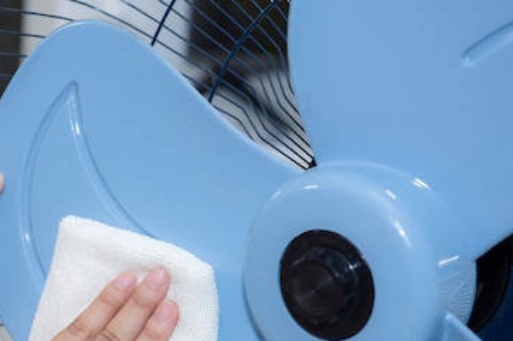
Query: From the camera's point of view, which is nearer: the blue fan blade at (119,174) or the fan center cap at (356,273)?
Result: fan center cap
